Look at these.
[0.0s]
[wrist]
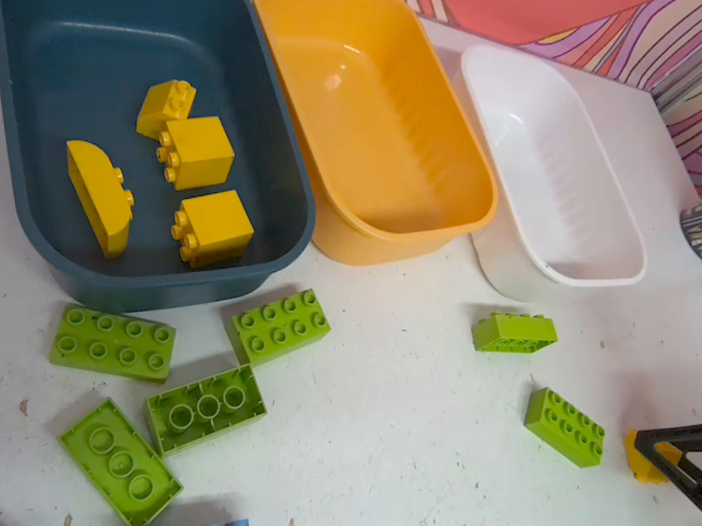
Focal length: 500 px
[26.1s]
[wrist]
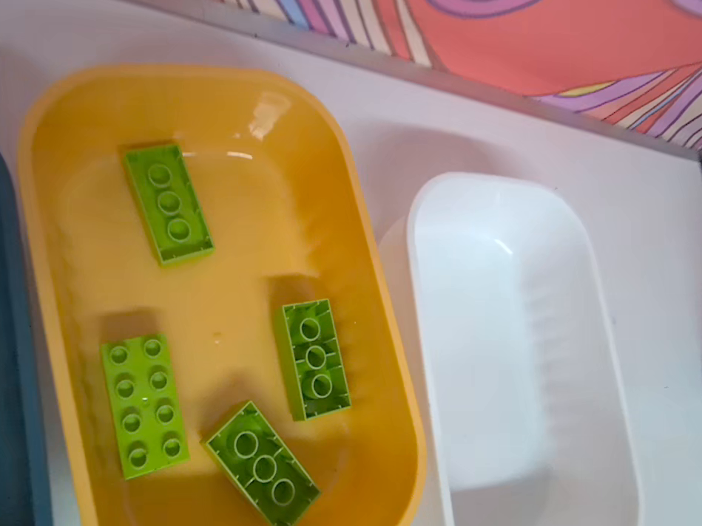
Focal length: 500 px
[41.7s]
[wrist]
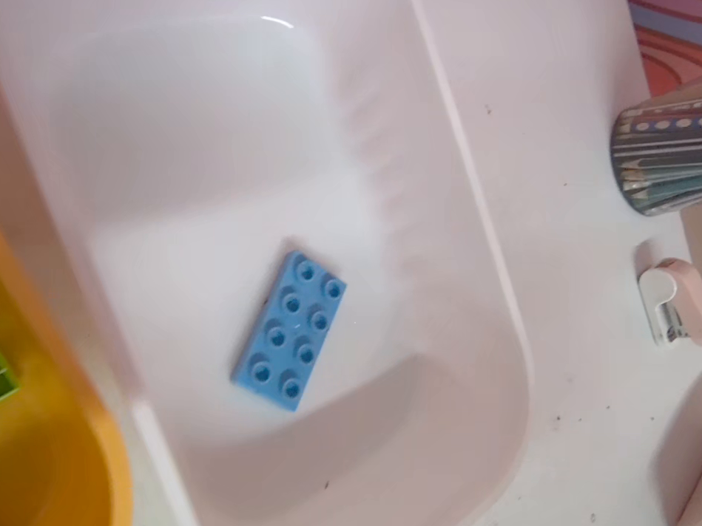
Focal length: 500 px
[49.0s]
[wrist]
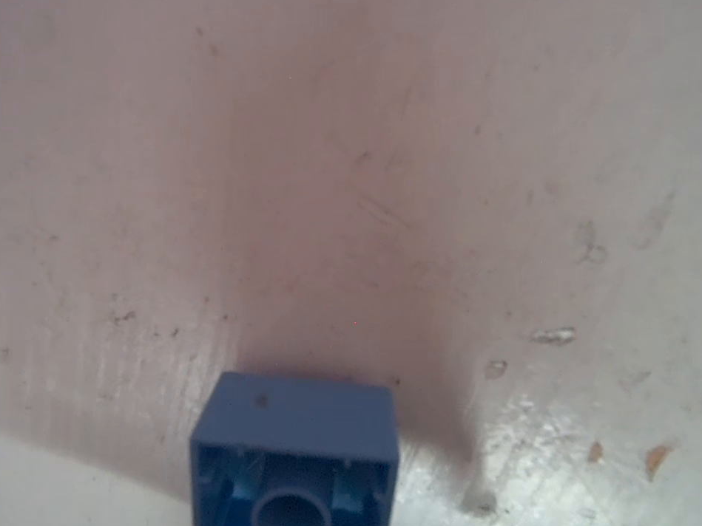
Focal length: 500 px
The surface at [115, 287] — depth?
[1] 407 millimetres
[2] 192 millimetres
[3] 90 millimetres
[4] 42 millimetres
3
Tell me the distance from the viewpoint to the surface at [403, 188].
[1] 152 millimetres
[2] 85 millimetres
2
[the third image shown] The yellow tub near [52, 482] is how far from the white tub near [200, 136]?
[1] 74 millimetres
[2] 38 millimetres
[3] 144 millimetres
3
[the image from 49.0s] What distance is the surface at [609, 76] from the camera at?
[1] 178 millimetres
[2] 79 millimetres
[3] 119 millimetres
2
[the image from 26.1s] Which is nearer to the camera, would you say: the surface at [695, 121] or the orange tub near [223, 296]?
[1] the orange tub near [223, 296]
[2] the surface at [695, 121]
1
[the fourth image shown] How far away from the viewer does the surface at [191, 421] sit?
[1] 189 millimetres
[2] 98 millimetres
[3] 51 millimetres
2
